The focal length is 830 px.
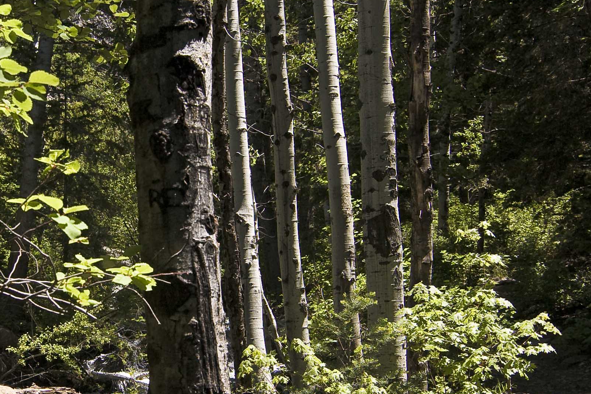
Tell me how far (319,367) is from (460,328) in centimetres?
113

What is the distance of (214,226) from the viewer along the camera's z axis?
6.96 ft

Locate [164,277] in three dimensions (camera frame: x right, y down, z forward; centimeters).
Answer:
(-32, 20, 199)

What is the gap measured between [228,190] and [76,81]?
10754 mm

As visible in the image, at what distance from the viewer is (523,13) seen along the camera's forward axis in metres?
18.0

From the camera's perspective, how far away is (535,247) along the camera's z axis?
64.9 ft

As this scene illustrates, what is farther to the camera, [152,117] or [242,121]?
[242,121]

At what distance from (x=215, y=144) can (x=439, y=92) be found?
43.4 ft

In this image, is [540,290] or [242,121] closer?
[242,121]

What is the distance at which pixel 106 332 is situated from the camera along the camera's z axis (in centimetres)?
1226

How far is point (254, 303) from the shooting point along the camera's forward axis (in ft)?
28.1

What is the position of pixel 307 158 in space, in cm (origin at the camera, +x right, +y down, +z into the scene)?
(21, -92, 2111)

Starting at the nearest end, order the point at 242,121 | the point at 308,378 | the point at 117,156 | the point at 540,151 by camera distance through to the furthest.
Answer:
the point at 308,378
the point at 242,121
the point at 540,151
the point at 117,156

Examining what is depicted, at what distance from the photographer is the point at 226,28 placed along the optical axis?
888 cm

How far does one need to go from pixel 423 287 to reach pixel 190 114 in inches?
207

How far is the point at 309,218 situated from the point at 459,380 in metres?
16.9

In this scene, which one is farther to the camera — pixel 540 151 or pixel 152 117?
pixel 540 151

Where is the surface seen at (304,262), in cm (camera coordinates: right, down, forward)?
(17, 161, 2058)

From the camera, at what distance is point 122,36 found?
4.34 metres

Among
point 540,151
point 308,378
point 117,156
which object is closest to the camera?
point 308,378

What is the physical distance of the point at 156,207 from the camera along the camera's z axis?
202 cm

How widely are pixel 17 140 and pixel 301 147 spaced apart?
865cm

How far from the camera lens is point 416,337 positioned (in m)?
6.67
